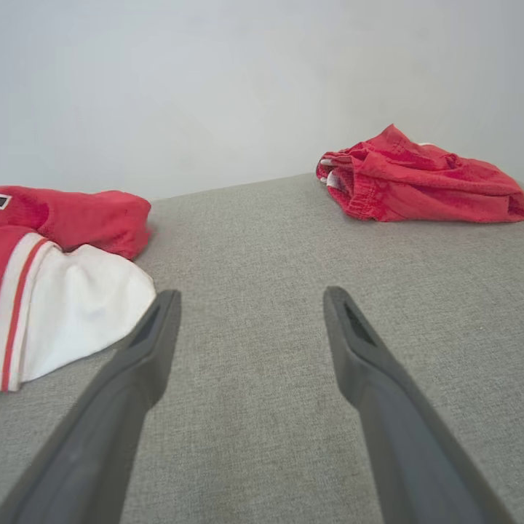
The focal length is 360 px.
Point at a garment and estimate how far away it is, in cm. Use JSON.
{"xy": [395, 179], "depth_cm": 28.5}
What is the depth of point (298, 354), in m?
0.204
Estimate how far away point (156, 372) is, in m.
0.082
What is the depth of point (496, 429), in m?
0.163
